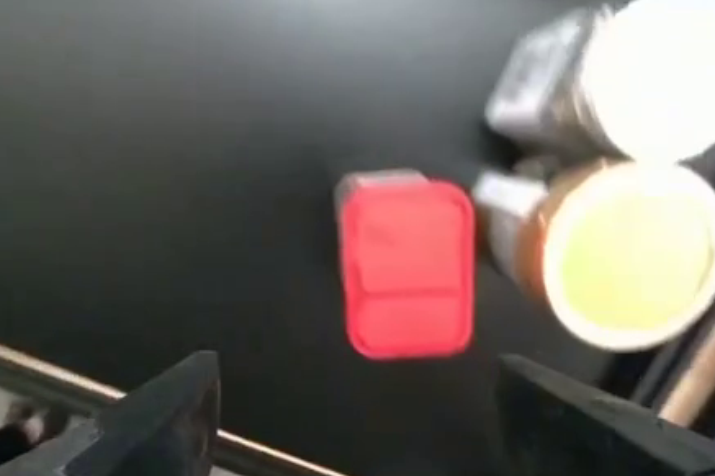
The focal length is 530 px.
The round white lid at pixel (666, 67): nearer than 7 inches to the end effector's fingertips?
yes
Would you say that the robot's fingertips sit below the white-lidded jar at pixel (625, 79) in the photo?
yes
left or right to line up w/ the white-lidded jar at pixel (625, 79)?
right
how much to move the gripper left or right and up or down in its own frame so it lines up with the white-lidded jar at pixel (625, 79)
right 3.4 inches, up 2.3 inches
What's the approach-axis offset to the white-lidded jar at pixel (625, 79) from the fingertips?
approx. 2.9 inches
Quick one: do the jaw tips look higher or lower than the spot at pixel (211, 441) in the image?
higher
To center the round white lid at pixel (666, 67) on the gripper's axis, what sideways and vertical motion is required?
right 3.8 inches, up 2.4 inches
